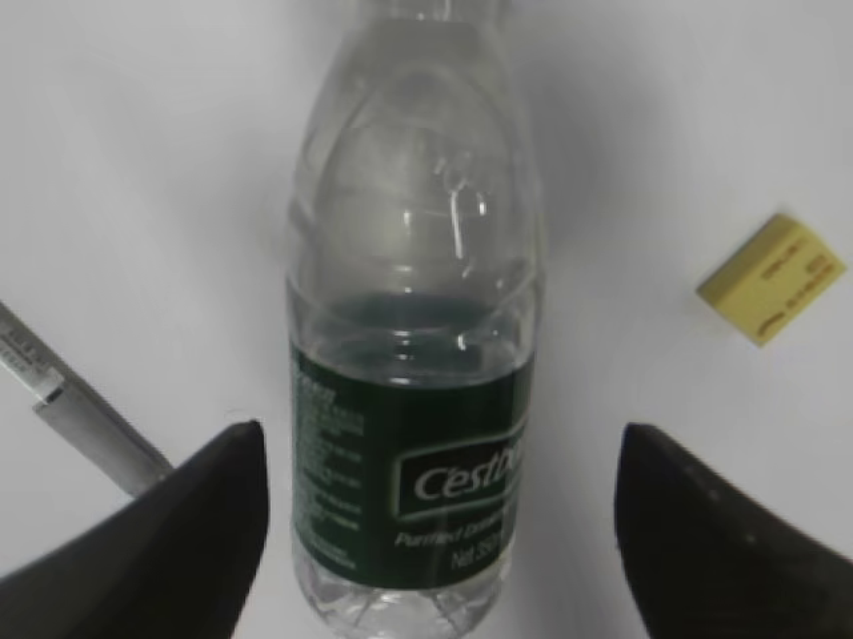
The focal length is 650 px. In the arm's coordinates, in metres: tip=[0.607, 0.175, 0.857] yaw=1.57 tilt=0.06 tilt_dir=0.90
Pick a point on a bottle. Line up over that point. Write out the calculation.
Bottle: at (416, 232)
Spot straight below the gripper: (436, 422)
Error right in the image ≈ -0.003 m
Error up in the image ≈ 0.024 m
Image right, in the arm's axes = (cos(yaw), sin(yaw)) = (cos(1.57), sin(1.57)) = (0.001, 1.000)
Image up, in the arm's axes = (-sin(yaw), cos(yaw)) = (-1.000, 0.001)
Move = error right · image right + error up · image up = -0.003 · (0.001, 1.000) + 0.024 · (-1.000, 0.001) = (-0.024, -0.003) m
New position = tip + move = (0.607, 0.175) + (-0.024, -0.003) = (0.583, 0.172) m
Length of the move = √((-0.024)² + (-0.003)²) = 0.024 m
Lined up to begin with (within 0.02 m)? 0.024 ≥ 0.02, so no
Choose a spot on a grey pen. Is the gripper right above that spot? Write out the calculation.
Grey pen: at (69, 406)
Spot straight below the gripper: (436, 422)
Error right in the image ≈ -0.103 m
Error up in the image ≈ -0.026 m (as if seen from straight overhead; perspective puts the point's pixel above the landing spot)
Image right, in the arm's axes = (cos(yaw), sin(yaw)) = (cos(1.57), sin(1.57)) = (0.001, 1.000)
Image up, in the arm's axes = (-sin(yaw), cos(yaw)) = (-1.000, 0.001)
Move = error right · image right + error up · image up = -0.103 · (0.001, 1.000) + (-0.026) · (-1.000, 0.001) = (0.026, -0.103) m
New position = tip + move = (0.607, 0.175) + (0.026, -0.103) = (0.633, 0.072) m
Length of the move = √(0.026² + (-0.103)²) = 0.106 m
Lined up (within 0.02 m)? 0.106 ≥ 0.02, so no
